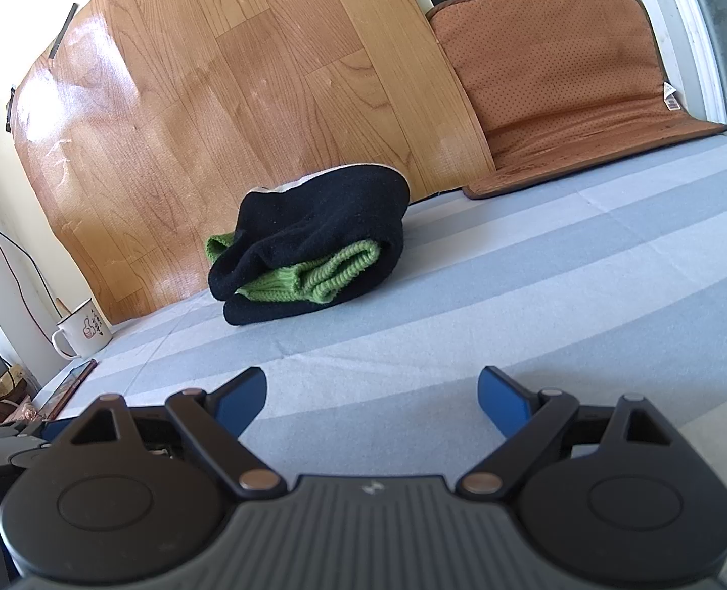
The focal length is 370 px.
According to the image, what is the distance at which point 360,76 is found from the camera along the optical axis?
17.18 inches

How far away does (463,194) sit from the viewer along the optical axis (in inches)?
17.05

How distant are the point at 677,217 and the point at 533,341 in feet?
0.552

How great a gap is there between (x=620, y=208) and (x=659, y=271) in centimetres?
10.0

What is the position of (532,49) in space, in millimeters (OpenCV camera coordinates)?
(226, -331, 380)

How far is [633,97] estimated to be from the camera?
1.258 ft

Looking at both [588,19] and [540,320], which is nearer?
[540,320]

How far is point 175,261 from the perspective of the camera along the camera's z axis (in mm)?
604

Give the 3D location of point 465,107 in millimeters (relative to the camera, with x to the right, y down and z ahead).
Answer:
(134, -247, 429)

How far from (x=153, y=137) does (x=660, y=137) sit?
729 mm

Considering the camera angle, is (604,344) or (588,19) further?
(588,19)

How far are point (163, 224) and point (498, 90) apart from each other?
572mm

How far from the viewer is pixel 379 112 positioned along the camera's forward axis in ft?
1.504

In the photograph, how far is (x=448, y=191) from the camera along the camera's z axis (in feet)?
1.561

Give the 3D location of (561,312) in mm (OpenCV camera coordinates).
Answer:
(117, 11, 197)

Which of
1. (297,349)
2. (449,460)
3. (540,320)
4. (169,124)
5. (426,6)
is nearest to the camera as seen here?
(449,460)

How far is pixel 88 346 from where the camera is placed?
0.554 m

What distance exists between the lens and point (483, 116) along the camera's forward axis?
1.430 feet

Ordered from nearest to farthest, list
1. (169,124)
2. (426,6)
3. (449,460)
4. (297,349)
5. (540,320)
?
1. (449,460)
2. (540,320)
3. (297,349)
4. (426,6)
5. (169,124)

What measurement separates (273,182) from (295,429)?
0.407 meters

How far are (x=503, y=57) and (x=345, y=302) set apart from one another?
38.3cm

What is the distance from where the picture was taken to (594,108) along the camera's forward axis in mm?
399

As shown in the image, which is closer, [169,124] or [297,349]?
[297,349]
